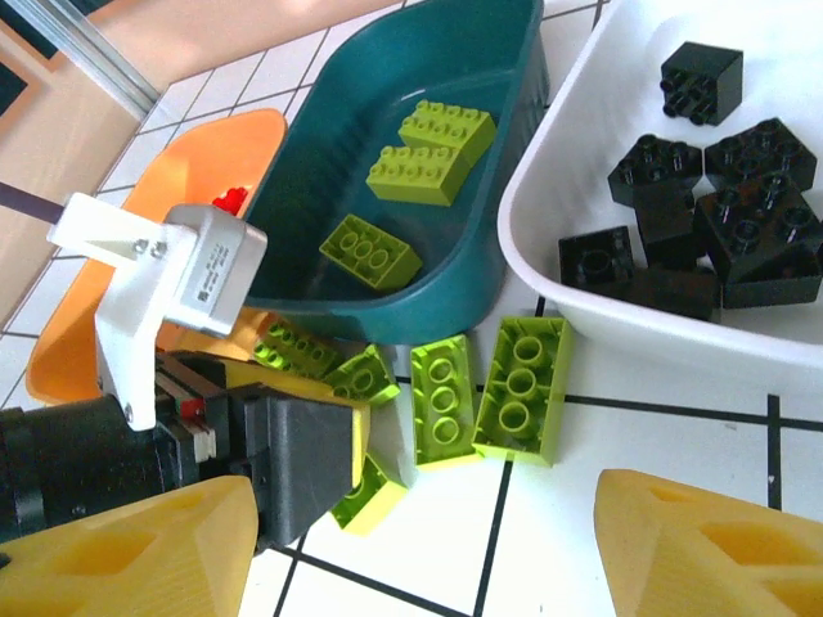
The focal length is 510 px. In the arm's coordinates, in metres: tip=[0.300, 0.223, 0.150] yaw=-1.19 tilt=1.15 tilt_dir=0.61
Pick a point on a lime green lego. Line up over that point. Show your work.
Lime green lego: at (441, 373)
Spot straight below the gripper: (585, 594)
Gap right in the picture ≈ -0.050 m
Gap up in the picture ≈ 0.103 m
Picture right, in the arm's axes = (cos(yaw), sin(yaw)) = (cos(-1.19), sin(-1.19)) = (0.372, -0.928)
Picture up, in the arm's axes = (-sin(yaw), cos(yaw)) = (0.928, 0.372)
Move = gap right × picture right + gap up × picture up = -0.050 × (0.372, -0.928) + 0.103 × (0.928, 0.372) = (0.077, 0.085) m
Target = tip + move = (0.300, 0.223) + (0.077, 0.085) = (0.377, 0.308) m
Length of the move = √(0.077² + 0.085²) = 0.115 m
Lined up already (within 0.02 m)? 0.115 ≥ 0.02, so no
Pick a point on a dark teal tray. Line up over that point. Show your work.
Dark teal tray: at (455, 52)
Spot straight below the gripper: (585, 594)
Gap right in the picture ≈ -0.012 m
Gap up in the picture ≈ 0.341 m
Picture right, in the arm's axes = (cos(yaw), sin(yaw)) = (cos(-1.19), sin(-1.19)) = (0.372, -0.928)
Picture up, in the arm's axes = (-sin(yaw), cos(yaw)) = (0.928, 0.372)
Move = gap right × picture right + gap up × picture up = -0.012 × (0.372, -0.928) + 0.341 × (0.928, 0.372) = (0.312, 0.138) m
Target = tip + move = (0.300, 0.223) + (0.312, 0.138) = (0.612, 0.361) m
Length of the move = √(0.312² + 0.138²) = 0.341 m
Lined up already (within 0.02 m)? 0.341 ≥ 0.02, so no
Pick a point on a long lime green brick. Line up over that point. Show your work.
Long lime green brick: at (524, 392)
Spot straight below the gripper: (585, 594)
Gap right in the picture ≈ -0.009 m
Gap up in the picture ≈ 0.082 m
Picture right, in the arm's axes = (cos(yaw), sin(yaw)) = (cos(-1.19), sin(-1.19)) = (0.372, -0.928)
Picture up, in the arm's axes = (-sin(yaw), cos(yaw)) = (0.928, 0.372)
Move = gap right × picture right + gap up × picture up = -0.009 × (0.372, -0.928) + 0.082 × (0.928, 0.372) = (0.073, 0.039) m
Target = tip + move = (0.300, 0.223) + (0.073, 0.039) = (0.373, 0.262) m
Length of the move = √(0.073² + 0.039²) = 0.083 m
Lined up already (within 0.02 m)? 0.083 ≥ 0.02, so no
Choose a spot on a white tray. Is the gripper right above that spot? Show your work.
White tray: at (610, 97)
Spot straight below the gripper: (585, 594)
Gap right in the picture ≈ 0.069 m
Gap up in the picture ≈ 0.222 m
Picture right, in the arm's axes = (cos(yaw), sin(yaw)) = (cos(-1.19), sin(-1.19)) = (0.372, -0.928)
Picture up, in the arm's axes = (-sin(yaw), cos(yaw)) = (0.928, 0.372)
Move = gap right × picture right + gap up × picture up = 0.069 × (0.372, -0.928) + 0.222 × (0.928, 0.372) = (0.232, 0.019) m
Target = tip + move = (0.300, 0.223) + (0.232, 0.019) = (0.532, 0.242) m
Length of the move = √(0.232² + 0.019²) = 0.233 m
Lined up (within 0.02 m)? 0.233 ≥ 0.02, so no
